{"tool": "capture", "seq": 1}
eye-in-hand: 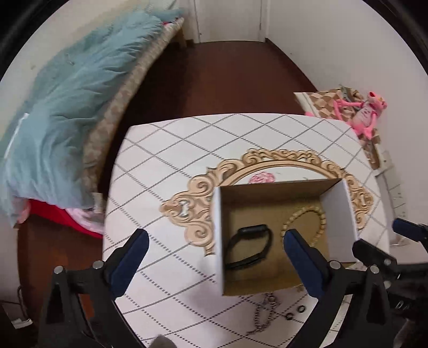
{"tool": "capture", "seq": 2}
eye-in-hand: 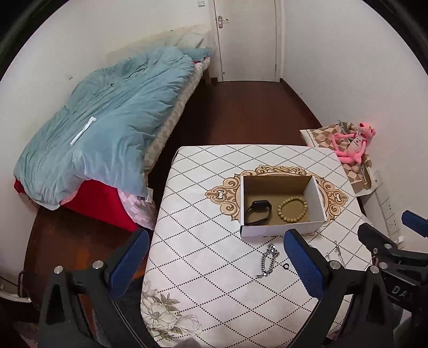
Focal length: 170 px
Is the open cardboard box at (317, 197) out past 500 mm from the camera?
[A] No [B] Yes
A
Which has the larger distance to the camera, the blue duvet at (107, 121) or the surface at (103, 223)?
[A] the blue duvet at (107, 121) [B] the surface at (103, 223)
B
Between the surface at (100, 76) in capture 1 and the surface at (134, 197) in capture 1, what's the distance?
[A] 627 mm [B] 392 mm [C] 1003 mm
B
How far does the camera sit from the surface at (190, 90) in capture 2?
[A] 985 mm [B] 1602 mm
A
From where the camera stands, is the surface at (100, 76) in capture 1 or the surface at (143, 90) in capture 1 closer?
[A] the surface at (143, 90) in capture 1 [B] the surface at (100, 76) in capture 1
B
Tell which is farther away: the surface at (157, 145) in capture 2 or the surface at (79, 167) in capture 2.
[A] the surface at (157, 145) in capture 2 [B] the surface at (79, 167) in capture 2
A
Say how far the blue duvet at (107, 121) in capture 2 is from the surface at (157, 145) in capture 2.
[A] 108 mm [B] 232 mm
B
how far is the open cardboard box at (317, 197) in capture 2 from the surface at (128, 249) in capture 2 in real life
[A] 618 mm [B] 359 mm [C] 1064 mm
B
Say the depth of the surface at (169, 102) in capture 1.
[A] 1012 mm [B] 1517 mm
A
